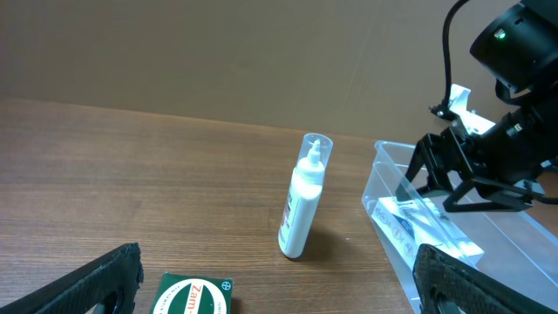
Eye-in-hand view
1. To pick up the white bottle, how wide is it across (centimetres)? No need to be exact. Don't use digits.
Three centimetres.
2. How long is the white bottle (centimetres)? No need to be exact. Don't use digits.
Fourteen centimetres.
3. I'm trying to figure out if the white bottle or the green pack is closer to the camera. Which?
The green pack.
